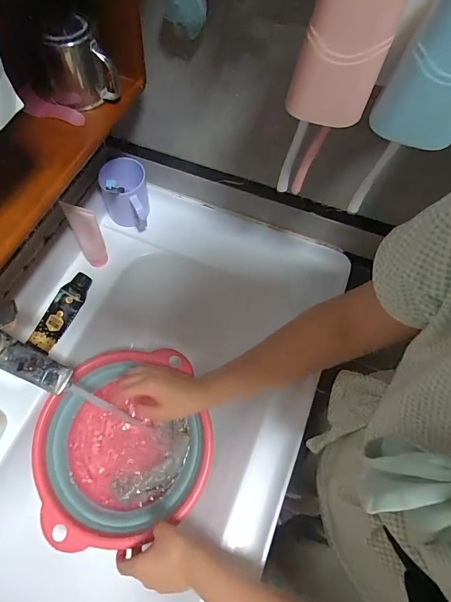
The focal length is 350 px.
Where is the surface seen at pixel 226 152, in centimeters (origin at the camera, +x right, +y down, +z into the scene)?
(-0.4, -24.4, 55.5)

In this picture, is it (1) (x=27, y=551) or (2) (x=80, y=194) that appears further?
(2) (x=80, y=194)

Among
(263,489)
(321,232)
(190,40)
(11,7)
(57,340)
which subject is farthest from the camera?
(321,232)

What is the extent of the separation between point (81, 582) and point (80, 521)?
0.465 feet

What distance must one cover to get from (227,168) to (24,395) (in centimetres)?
50.8

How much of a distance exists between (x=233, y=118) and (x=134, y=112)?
0.562 feet

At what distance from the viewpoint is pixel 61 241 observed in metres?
0.59

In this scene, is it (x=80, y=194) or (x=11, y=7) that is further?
(x=80, y=194)

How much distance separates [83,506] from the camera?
1.682ft

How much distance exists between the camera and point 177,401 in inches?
18.42

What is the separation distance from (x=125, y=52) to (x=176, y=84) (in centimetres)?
9.2

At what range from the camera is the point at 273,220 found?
0.65 metres

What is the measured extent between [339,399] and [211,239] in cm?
35.0

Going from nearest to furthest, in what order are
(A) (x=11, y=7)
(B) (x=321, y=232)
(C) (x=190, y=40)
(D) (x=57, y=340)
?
(A) (x=11, y=7) → (C) (x=190, y=40) → (D) (x=57, y=340) → (B) (x=321, y=232)

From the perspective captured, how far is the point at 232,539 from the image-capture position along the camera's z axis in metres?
0.47

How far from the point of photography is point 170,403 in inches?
18.36

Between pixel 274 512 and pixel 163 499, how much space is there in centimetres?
17.7

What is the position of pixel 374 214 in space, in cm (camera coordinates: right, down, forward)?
(22.1, -13.6, 56.4)

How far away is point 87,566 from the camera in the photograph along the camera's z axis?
22.49 inches

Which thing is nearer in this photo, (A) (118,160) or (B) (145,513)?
(B) (145,513)

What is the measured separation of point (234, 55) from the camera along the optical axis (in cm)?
41.3

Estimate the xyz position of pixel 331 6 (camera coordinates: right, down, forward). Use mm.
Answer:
(68, -196, 230)

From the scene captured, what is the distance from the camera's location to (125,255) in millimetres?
644
